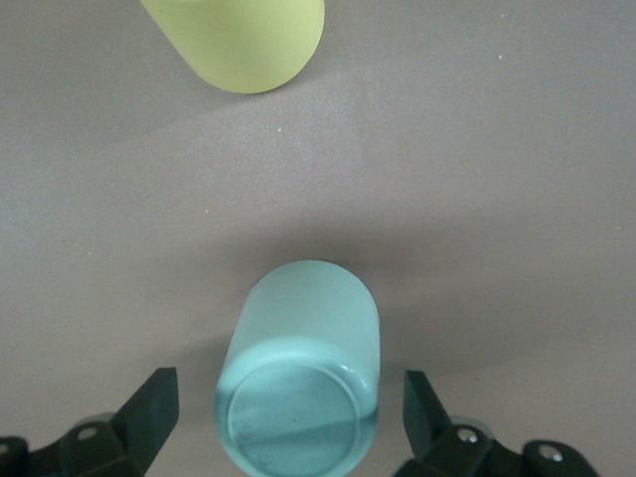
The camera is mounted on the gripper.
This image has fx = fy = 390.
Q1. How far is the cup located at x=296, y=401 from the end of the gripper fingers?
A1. 44 millimetres

